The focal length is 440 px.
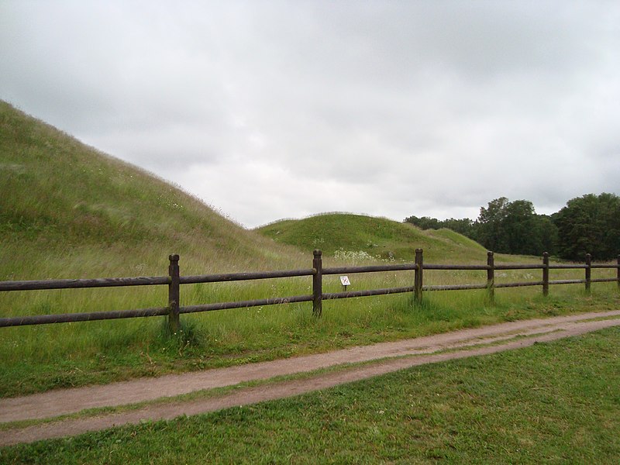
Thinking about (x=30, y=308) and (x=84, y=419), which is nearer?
(x=84, y=419)

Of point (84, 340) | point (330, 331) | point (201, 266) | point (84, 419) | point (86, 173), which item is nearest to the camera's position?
point (84, 419)

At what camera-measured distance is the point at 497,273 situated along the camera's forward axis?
2480cm

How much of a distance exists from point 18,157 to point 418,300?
750 inches

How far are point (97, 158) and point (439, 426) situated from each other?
26485 millimetres

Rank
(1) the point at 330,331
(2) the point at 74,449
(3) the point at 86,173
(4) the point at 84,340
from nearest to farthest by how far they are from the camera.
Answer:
(2) the point at 74,449 → (4) the point at 84,340 → (1) the point at 330,331 → (3) the point at 86,173

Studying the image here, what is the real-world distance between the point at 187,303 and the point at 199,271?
11.4 ft

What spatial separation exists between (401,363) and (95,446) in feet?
14.2

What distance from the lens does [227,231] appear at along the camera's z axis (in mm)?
24766

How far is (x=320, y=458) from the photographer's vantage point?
12.4ft

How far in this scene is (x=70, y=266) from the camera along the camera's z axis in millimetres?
11352

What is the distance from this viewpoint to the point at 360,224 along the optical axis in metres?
43.7

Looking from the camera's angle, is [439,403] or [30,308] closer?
[439,403]

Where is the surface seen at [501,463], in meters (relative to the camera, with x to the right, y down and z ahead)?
(1.64, 1.97, 3.80)

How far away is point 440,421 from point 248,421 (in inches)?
77.2

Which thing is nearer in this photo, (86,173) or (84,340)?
(84,340)

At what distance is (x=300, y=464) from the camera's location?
3.67 metres

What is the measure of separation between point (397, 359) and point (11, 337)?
600cm

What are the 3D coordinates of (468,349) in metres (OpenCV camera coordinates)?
(2.81, 2.07, 7.87)

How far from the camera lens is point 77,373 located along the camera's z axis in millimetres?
6137

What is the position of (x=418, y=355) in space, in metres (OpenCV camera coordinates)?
(1.79, 2.02, 7.30)

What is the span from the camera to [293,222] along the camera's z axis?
48844 mm

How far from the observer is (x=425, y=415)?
15.3ft
